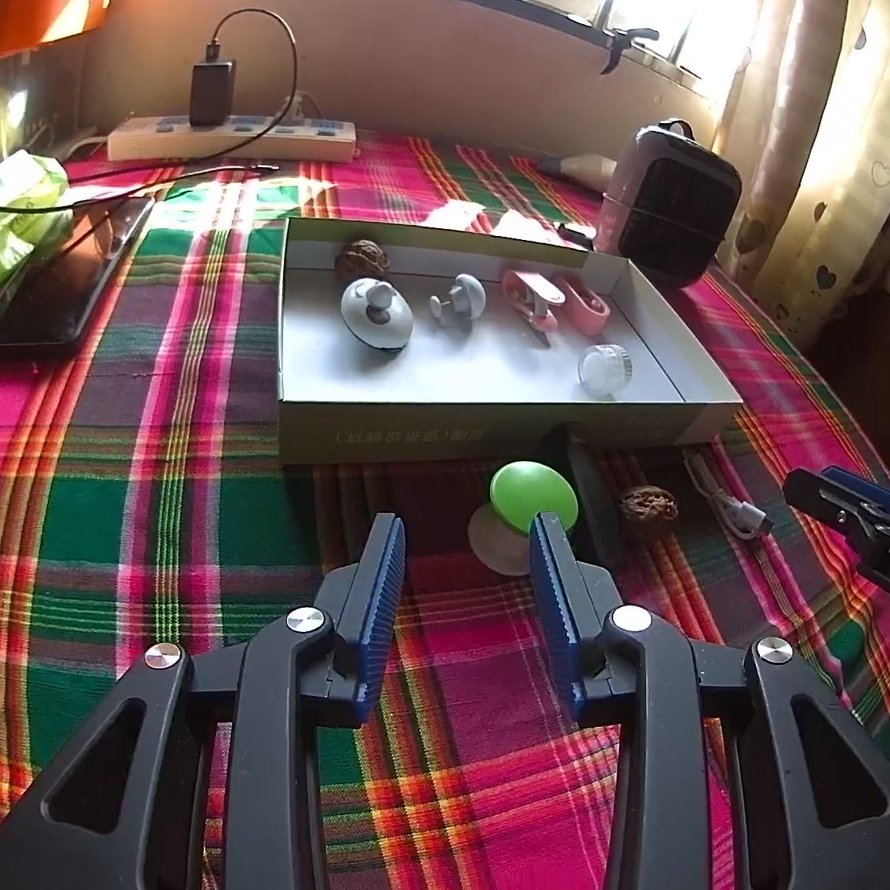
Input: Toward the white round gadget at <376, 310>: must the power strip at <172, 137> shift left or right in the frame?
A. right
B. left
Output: A.
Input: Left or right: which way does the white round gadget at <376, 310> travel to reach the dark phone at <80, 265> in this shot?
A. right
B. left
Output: B.
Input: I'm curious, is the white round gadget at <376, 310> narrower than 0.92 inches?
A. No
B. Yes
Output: A.
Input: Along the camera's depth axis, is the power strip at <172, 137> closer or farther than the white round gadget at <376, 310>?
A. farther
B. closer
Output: A.
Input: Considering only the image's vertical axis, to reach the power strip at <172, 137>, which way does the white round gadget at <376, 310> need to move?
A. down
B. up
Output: B.
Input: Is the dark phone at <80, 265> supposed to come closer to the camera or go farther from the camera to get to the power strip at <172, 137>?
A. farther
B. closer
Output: A.
